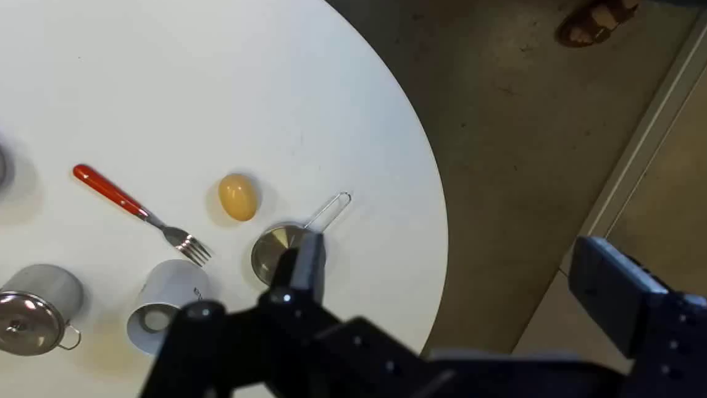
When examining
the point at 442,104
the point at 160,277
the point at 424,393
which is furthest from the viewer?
the point at 442,104

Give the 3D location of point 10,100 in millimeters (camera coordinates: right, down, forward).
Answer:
(-383, -110, 513)

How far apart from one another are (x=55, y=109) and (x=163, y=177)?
0.13 meters

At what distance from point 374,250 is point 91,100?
1.295 feet

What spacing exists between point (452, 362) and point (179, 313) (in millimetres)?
63

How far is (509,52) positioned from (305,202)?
33.93 inches

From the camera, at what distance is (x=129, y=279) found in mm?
613

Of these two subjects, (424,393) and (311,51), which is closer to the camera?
(424,393)

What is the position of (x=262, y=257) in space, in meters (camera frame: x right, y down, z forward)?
(-0.120, 0.077, 0.601)

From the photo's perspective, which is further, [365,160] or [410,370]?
[365,160]

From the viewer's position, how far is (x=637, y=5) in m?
1.06

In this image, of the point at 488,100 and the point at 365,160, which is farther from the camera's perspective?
the point at 488,100

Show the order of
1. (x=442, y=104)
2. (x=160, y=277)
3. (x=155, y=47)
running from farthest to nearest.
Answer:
(x=442, y=104)
(x=160, y=277)
(x=155, y=47)

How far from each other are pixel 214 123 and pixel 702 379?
1.753ft

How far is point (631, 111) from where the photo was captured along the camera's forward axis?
129.1 centimetres

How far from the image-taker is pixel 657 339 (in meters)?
0.09

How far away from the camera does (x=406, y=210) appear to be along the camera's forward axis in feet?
2.03

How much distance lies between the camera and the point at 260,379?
11.5 centimetres

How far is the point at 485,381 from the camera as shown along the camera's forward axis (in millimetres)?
89

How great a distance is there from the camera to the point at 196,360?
92 millimetres

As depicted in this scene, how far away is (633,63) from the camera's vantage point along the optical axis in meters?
1.24

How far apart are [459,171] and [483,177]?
77mm

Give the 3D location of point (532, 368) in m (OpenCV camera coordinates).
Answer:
(0.037, 0.035, 0.094)
